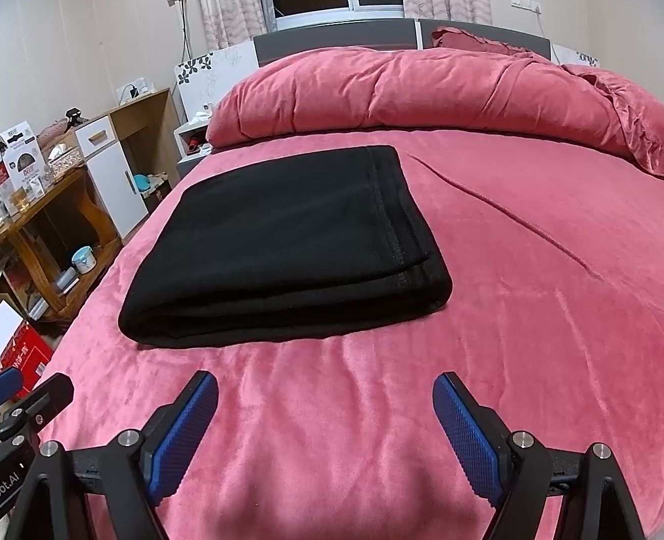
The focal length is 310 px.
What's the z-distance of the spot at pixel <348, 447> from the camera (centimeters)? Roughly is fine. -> About 18 cm.
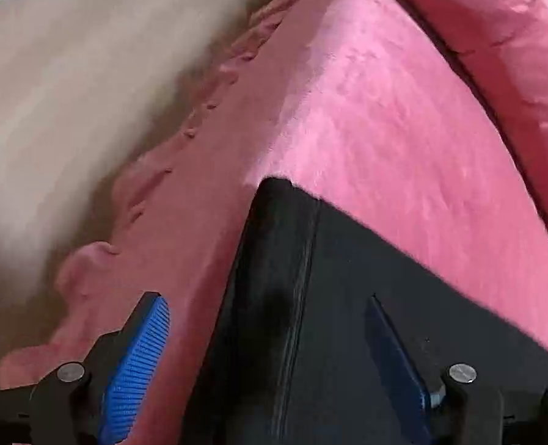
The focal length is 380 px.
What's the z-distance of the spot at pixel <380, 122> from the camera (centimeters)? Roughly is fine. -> About 25 cm.
